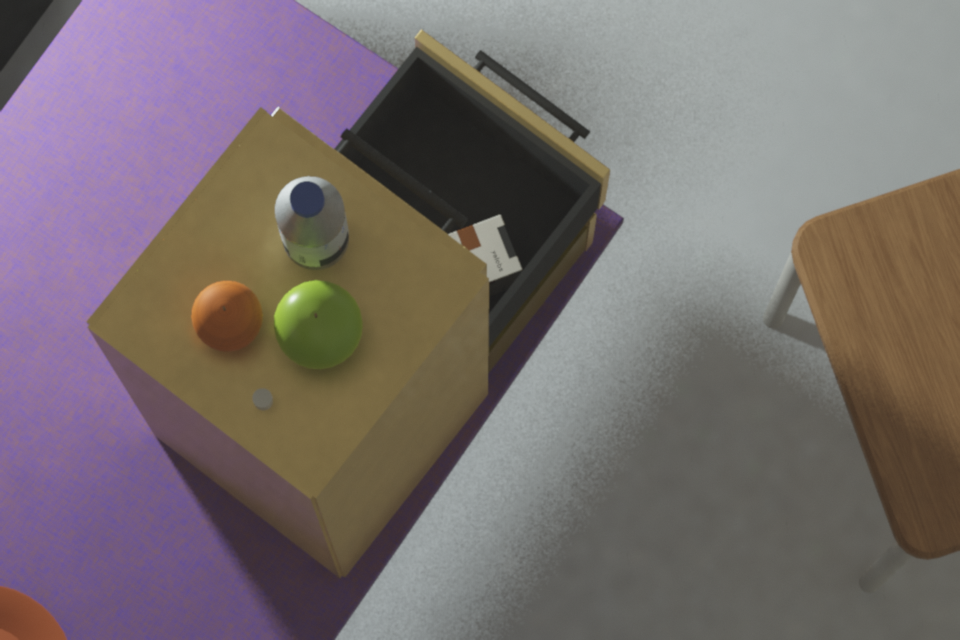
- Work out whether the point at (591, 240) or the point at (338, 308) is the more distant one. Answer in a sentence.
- The farther one is the point at (591, 240).
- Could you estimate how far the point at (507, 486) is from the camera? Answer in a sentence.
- The camera is 4.28 metres from the point at (507, 486).
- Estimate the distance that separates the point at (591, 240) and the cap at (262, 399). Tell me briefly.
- Roughly 0.73 metres in a straight line.
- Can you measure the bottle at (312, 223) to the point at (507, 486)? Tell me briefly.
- Estimated: 1.53 metres.
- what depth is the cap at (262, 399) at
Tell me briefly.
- 2.88 metres, roughly.
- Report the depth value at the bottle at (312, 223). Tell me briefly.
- Somewhere near 2.79 metres.
